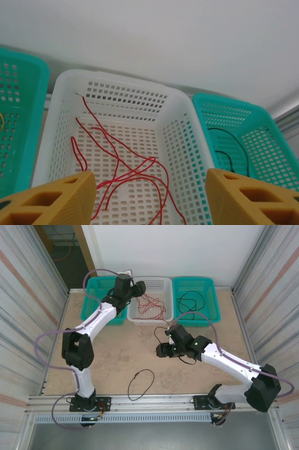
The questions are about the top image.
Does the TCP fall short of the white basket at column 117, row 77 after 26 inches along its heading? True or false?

False

